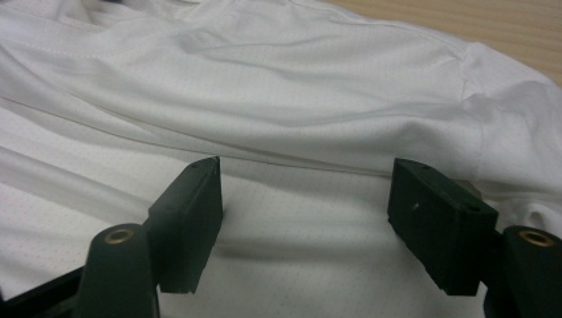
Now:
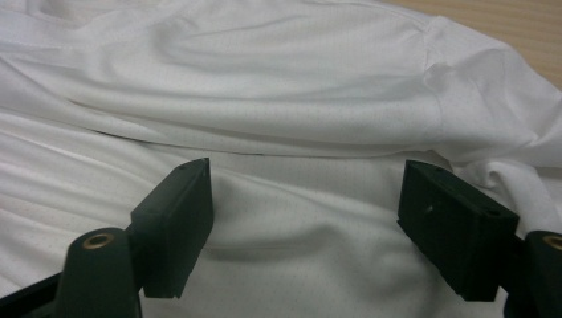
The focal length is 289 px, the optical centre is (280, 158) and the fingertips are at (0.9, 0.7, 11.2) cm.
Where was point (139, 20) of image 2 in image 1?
[163, 29]
